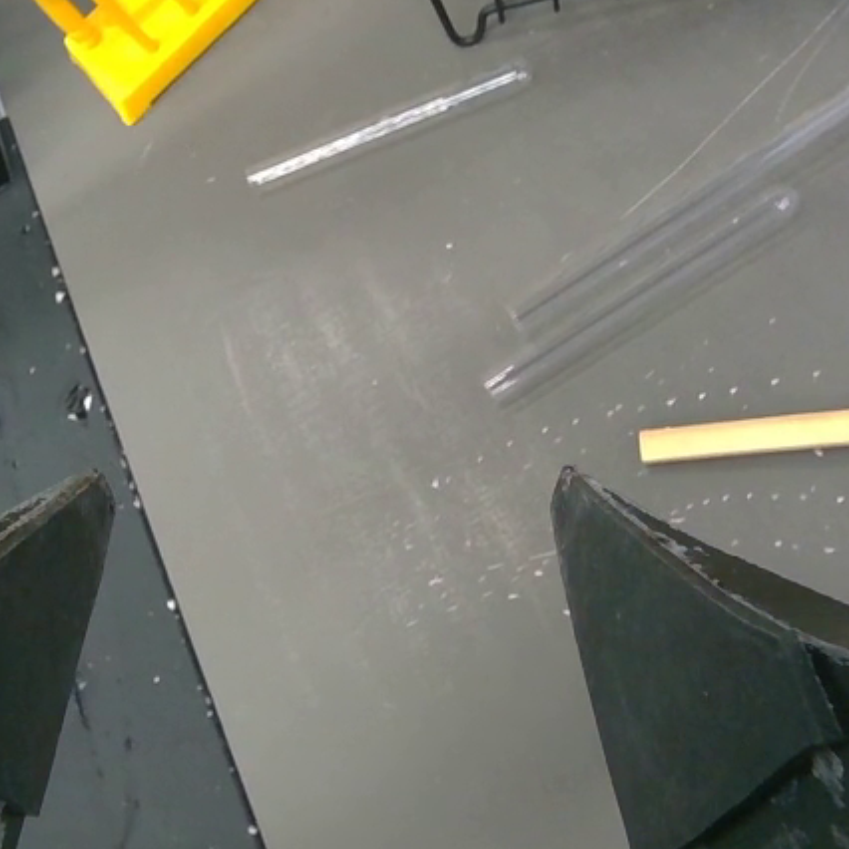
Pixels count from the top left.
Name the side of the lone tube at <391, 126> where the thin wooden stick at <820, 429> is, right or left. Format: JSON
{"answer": "right"}

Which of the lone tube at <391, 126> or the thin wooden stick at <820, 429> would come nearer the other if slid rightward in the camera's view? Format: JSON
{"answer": "the lone tube"}

